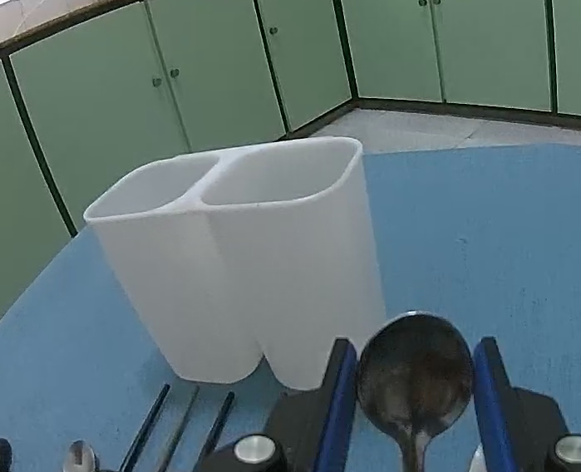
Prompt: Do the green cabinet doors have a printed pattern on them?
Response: No, the cabinet doors are a plain green with no printed pattern.

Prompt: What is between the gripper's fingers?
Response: A metal spoon

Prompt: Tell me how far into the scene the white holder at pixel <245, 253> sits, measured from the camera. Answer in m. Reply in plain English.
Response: 0.24 meters from the camera.

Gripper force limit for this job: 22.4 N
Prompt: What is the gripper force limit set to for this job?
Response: The gripper force limit is set to 22.4 N.

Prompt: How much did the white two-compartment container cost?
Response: The photo doesn't show what the container cost, so I can't tell.

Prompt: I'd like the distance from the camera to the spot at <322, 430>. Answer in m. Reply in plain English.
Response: 0.08 meters or so.

